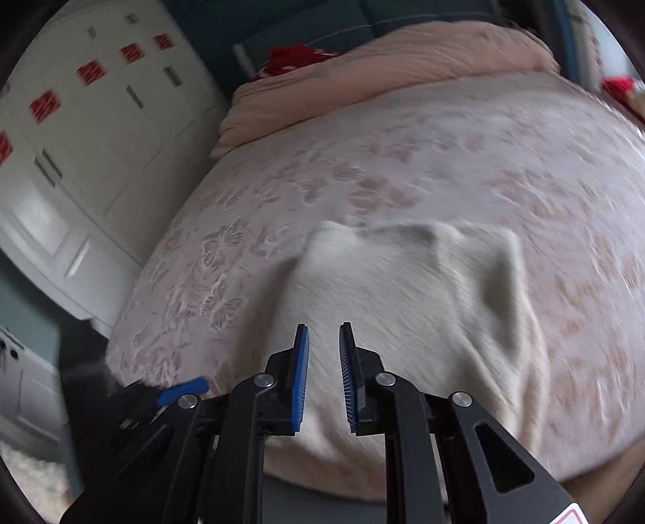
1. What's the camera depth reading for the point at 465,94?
506 millimeters, roughly.
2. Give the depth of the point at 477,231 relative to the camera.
Somewhere near 194 millimeters.
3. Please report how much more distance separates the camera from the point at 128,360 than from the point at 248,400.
334 millimeters.
